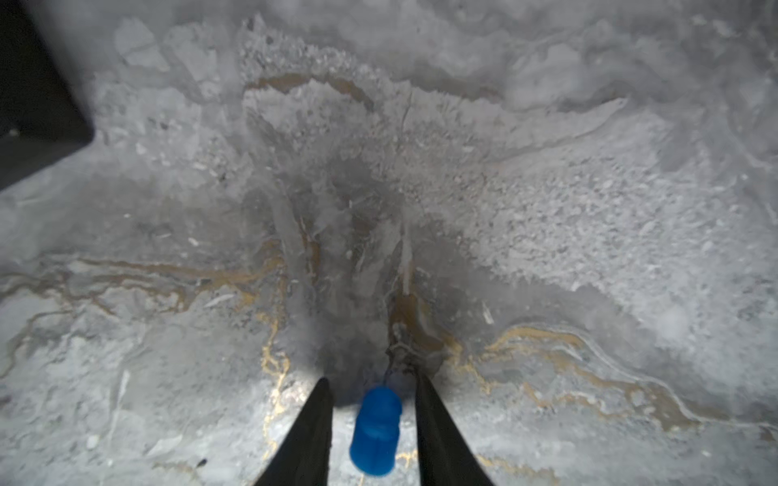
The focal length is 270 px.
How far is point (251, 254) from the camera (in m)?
0.090
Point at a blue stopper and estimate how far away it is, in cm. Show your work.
Location: (375, 429)
Opposite edges: (354, 425), (400, 432)
Size in pixels = √((400 - 354)² + (432 - 425)²) = 47 px
True size ≈ 1.4 cm
Depth = focal length · true size / size in pixels = 270 · 1.4 / 47 = 8.0 cm
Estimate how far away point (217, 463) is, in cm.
10.1
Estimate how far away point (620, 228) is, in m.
0.091
